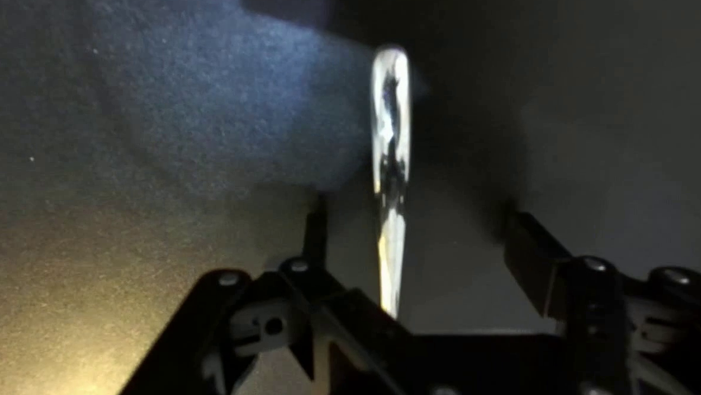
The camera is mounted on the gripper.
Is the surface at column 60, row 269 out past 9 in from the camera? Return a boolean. False
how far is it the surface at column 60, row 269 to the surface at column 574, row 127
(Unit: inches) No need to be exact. Roughly 8 in.
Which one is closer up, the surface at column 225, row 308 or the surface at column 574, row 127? The surface at column 225, row 308.
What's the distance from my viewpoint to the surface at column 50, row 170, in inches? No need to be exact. Roughly 6 in.
